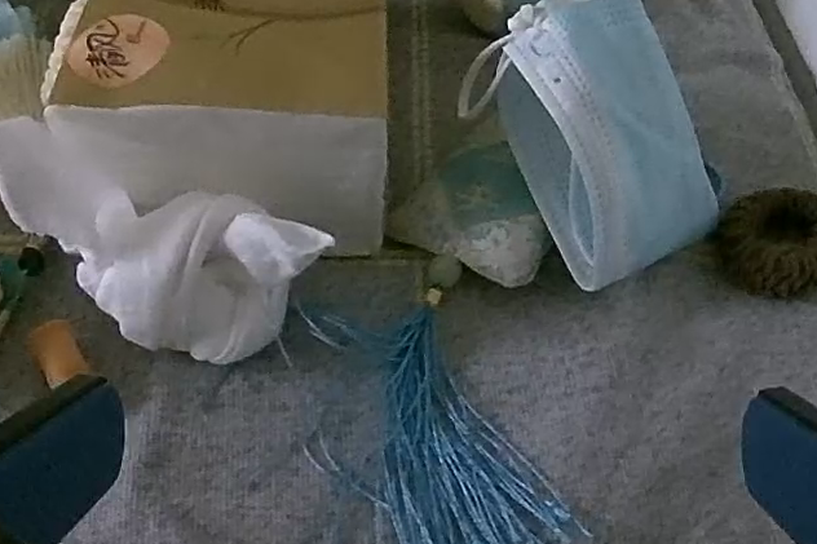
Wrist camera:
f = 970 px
Q1. Keeping the tissue pack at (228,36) visible while masking the blue tassel, from which side of the image should a card slide in: right or left?
A1. right

Q2. After rotating the image a quarter turn to the left, would the blue face mask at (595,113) sit below or above the blue tassel?
A2. above

Q3. Placing cropped thumbnails of the blue face mask and the tissue pack side by side in their original left-to-right order, which would be at the left end, the blue face mask or the tissue pack?
A3. the tissue pack

Q4. If you slide a sheet of paper down over the printed photo from its top edge, which of the blue tassel or the tissue pack gets hidden first?
A4. the tissue pack

